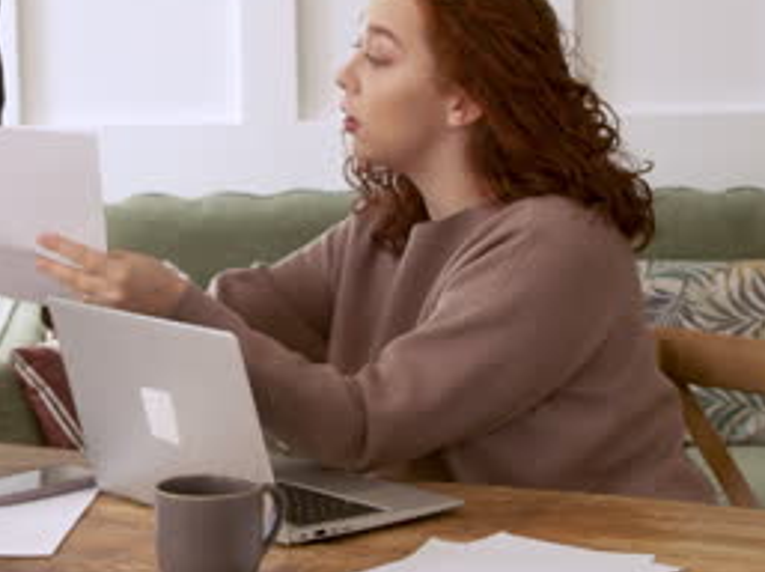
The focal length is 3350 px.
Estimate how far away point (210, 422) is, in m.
2.842
